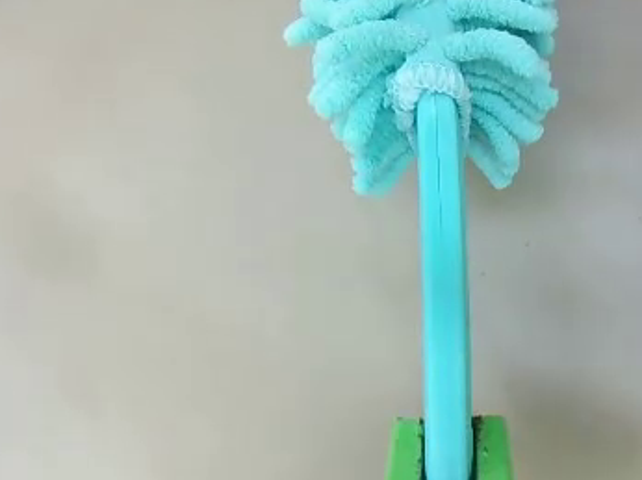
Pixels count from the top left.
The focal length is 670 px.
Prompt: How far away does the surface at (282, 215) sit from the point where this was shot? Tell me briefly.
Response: Roughly 346 mm.

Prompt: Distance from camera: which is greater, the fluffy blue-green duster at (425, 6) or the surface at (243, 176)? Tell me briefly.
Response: The surface at (243, 176) is further away.

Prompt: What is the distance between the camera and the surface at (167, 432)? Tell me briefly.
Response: Roughly 367 mm.

